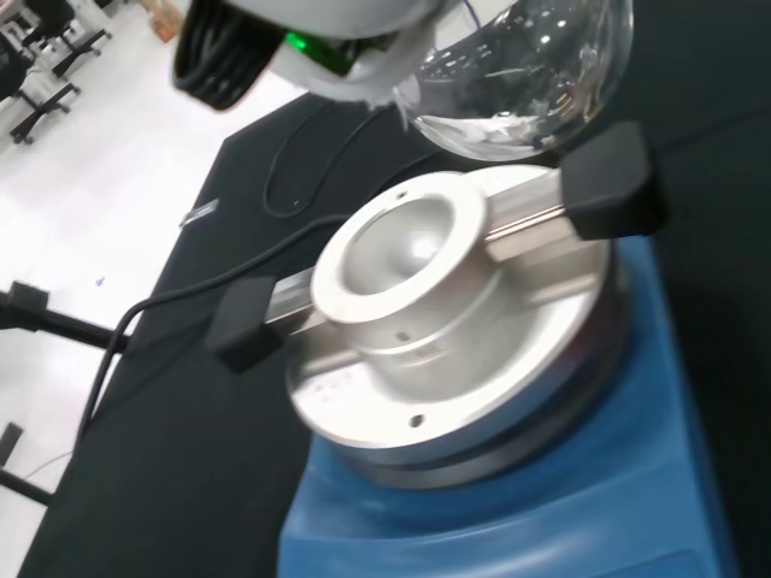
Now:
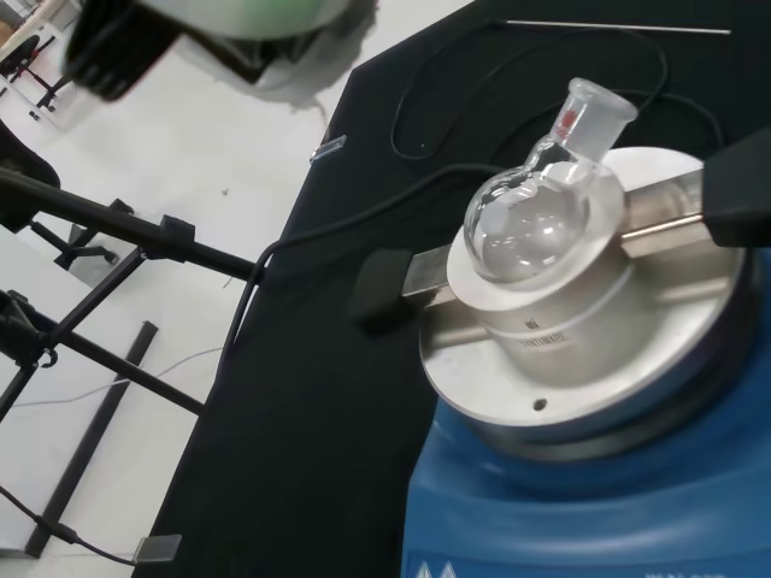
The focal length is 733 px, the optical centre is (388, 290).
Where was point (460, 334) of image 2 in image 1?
[331, 360]
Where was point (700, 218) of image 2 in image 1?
[562, 212]
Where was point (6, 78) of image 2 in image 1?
out of view
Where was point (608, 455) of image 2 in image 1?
[492, 473]
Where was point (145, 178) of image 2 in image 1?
[10, 272]
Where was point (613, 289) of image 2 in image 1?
[483, 295]
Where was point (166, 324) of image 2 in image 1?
[34, 424]
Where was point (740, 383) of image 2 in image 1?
[617, 384]
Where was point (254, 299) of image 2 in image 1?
[117, 369]
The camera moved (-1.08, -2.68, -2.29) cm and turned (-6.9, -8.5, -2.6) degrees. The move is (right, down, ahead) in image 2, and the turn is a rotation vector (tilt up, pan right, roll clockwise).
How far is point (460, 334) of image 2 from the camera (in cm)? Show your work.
Same point in image 1: (331, 360)
Lens distortion: small
With the camera's turn undone = (331, 360) rotated by (6.9, 8.5, 2.6) degrees = (439, 271)
Shift in y = 271 − 334 = -63 px
Pixels from centre = 271 − 290 = -19 px
Depth = (focal length × move down − pixels from centre × move ahead) ÷ shift = (733 × (-2.68) − (-19) × (-2.29)) ÷ (-63) = (-1964.44 − 43.51) ÷ (-63) = -2007.95 ÷ (-63) = 31.9 cm
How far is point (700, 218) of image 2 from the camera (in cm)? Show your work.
Same point in image 1: (562, 212)
Lens distortion: small
With the camera's turn undone = (562, 212) rotated by (6.9, 8.5, 2.6) degrees = (693, 126)
Shift in y = 126 − 218 = -92 px
Pixels from centre = 126 − 290 = -164 px
Depth = (focal length × move down − pixels from centre × move ahead) ÷ shift = (733 × (-2.68) − (-164) × (-2.29)) ÷ (-92) = (-1964.44 − 375.56) ÷ (-92) = -2340 ÷ (-92) = 25.4 cm
